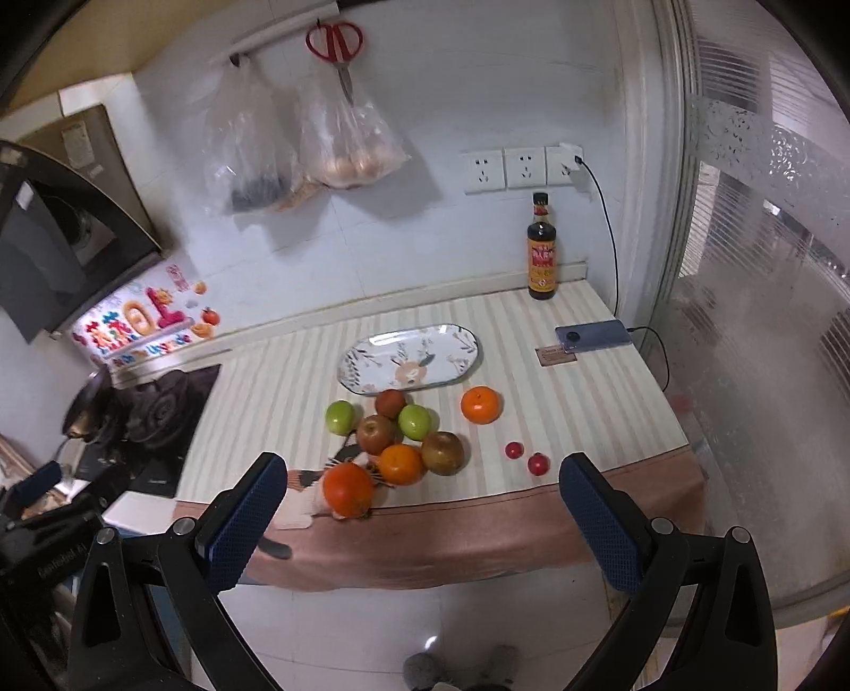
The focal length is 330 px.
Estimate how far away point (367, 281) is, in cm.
73.5
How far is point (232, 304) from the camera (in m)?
0.741
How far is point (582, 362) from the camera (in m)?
0.565
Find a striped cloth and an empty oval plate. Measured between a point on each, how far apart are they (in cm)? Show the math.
Striped cloth: pixel (558, 420), depth ≈ 49.7 cm
Empty oval plate: pixel (457, 340), depth ≈ 65.0 cm
Gap in the image plane ≈ 20.4 cm
Depth gap = 65.0 - 49.7 = 15.3 cm
Distance = √(gap in the image plane² + depth gap²) = √(20.4² + 15.3²) = 25.5 cm
